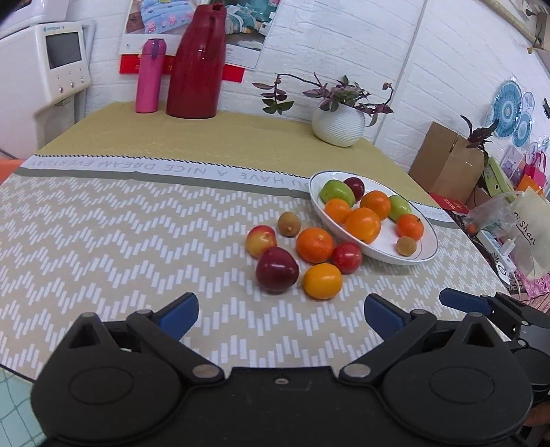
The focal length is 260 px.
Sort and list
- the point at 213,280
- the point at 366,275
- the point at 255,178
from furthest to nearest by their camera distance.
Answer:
the point at 255,178 > the point at 366,275 > the point at 213,280

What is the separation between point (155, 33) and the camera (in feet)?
1.474

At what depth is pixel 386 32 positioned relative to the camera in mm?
551

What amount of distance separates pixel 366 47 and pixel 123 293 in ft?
2.739

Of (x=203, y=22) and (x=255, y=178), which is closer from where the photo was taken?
(x=255, y=178)

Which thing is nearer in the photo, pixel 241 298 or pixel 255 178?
pixel 241 298

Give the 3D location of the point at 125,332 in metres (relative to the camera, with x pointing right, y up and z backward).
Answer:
(-0.059, -0.036, -0.078)

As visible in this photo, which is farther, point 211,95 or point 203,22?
point 211,95

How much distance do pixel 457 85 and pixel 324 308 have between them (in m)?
1.004

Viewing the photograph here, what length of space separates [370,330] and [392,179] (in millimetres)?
447

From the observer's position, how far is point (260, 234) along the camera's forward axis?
23.7 cm

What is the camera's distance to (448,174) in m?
0.757

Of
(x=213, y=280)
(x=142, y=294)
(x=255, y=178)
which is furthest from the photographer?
(x=255, y=178)

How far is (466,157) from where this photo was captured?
0.719 metres

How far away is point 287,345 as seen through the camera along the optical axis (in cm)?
18.4

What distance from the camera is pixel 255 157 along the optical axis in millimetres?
435

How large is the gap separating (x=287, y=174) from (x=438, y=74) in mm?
764

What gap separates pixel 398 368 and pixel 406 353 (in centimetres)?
1.1

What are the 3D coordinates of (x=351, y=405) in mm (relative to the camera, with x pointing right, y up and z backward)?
(16, -38, -47)

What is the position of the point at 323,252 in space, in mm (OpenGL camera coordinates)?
(41, -17, -249)

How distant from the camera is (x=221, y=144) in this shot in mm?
449

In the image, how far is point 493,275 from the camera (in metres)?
0.356

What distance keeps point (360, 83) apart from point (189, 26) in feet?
1.719
